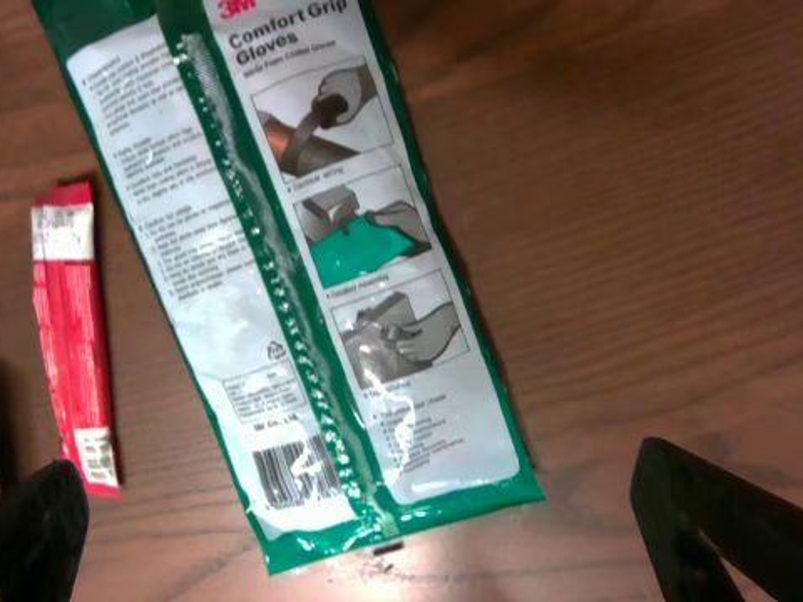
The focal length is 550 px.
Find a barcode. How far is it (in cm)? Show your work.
Pixel: (295, 467)
Edge pixels: (262, 483), (331, 464)
Apparent span = √((331 − 262)² + (483 − 464)²) = 72 px
True span ≈ 3.5 cm
Depth = focal length × true span ÷ apparent span = 550 × 3.5 ÷ 72 = 26.7 cm
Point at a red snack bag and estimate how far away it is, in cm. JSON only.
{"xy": [61, 214], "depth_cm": 24.5}
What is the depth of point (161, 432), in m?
0.273
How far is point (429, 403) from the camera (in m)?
0.239
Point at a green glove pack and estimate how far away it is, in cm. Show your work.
Pixel: (236, 94)
Edge pixels: (160, 296), (430, 198)
Apparent span = √((430 − 160)² + (296 − 198)²) = 287 px
True span ≈ 12.9 cm
Depth = focal length × true span ÷ apparent span = 550 × 12.9 ÷ 287 = 24.7 cm
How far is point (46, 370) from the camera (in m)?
0.272
